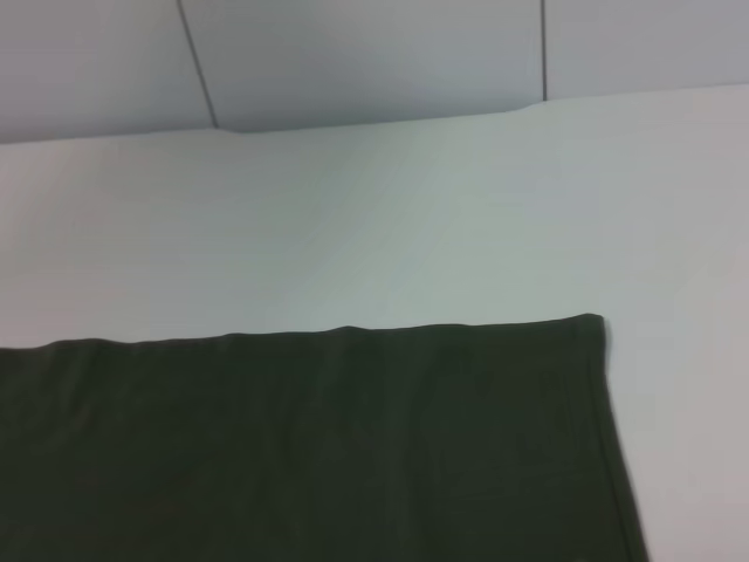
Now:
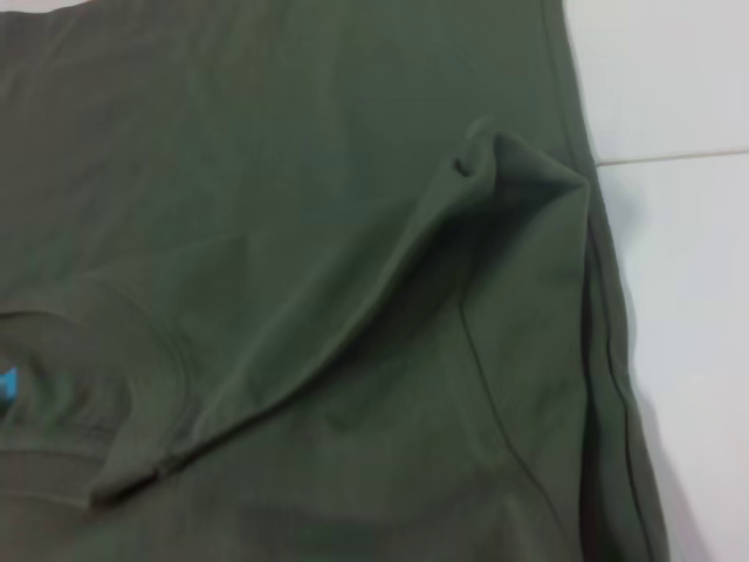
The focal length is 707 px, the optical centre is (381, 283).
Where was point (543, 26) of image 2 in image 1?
[605, 441]
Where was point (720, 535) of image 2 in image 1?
out of view
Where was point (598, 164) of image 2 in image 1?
out of view
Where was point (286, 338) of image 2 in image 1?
out of view
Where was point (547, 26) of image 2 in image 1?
[608, 442]
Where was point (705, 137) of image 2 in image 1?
out of view
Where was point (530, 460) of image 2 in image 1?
out of view
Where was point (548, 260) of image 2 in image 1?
out of view
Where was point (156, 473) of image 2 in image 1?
out of view
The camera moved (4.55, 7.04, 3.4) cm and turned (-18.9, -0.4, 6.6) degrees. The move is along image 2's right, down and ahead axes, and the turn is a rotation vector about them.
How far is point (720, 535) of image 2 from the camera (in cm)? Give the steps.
Same point in image 1: out of view, so can't triangulate
Estimated depth ≈ 20.2 cm
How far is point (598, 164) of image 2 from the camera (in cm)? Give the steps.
Same point in image 1: out of view, so can't triangulate
Estimated depth ≈ 29.7 cm
